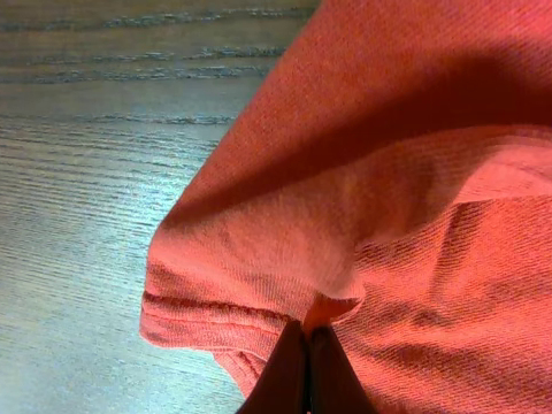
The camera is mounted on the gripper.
### point x=142, y=385 further from lens than the orange cloth near x=461, y=173
Yes.

### What's the range from the camera to point x=392, y=90, in metres? Leave out the unit.
0.066

### How far are point x=468, y=73 and the orange cloth near x=461, y=173 from each other, in metres? Leave out the unit.
0.017

### Say the depth of point x=289, y=314. Measure in metres. Leave out the unit.
0.103

### How far is point x=392, y=90 from point x=47, y=307, in metres? Leave out the unit.
0.159

### Seen from the camera, which is farther off, point x=47, y=307 or point x=468, y=73?
point x=47, y=307

### Along the viewing direction, how far away is point x=537, y=87, in metres? Leave out the unit.
0.057

### What is the depth value of point x=351, y=158, in metres? Leave out the unit.
0.074

